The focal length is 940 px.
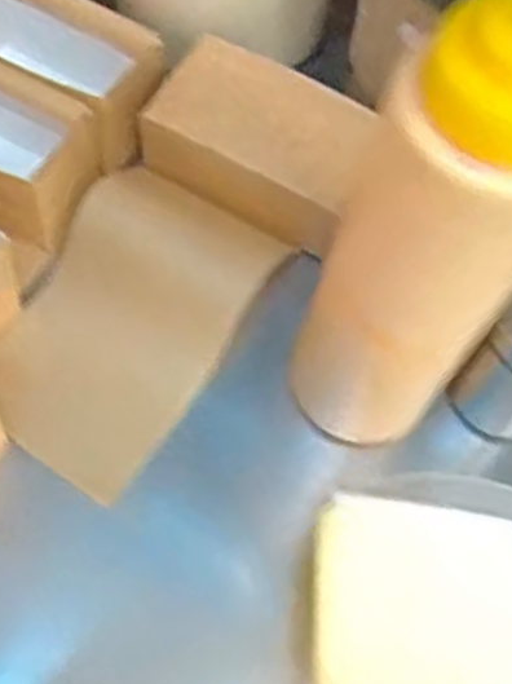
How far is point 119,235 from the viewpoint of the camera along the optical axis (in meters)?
0.496

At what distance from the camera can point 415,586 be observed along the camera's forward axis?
0.405 metres

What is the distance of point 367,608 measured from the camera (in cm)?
40.4

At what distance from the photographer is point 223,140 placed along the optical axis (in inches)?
19.08

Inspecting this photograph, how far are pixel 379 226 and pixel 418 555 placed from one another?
0.140 meters

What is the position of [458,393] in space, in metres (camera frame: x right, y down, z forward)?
(0.099, 0.024, 0.476)

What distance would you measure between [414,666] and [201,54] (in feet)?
1.019

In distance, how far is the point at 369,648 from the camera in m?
0.401

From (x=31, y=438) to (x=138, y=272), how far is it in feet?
0.342

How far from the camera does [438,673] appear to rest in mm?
399

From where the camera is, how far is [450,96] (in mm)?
288

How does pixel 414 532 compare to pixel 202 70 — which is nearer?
pixel 414 532

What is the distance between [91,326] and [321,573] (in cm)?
16.8

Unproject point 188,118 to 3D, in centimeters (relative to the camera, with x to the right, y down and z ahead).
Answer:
(-3.6, -11.8, 48.5)

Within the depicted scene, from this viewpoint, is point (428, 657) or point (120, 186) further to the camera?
point (120, 186)

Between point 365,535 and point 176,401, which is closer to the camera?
point 365,535

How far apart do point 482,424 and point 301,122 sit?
0.178 meters

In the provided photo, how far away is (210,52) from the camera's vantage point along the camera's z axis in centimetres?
49.1

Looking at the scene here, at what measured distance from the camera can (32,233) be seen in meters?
0.467

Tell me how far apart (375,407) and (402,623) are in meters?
0.094

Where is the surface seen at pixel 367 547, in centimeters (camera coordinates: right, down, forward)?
(4.6, 8.4, 40.7)
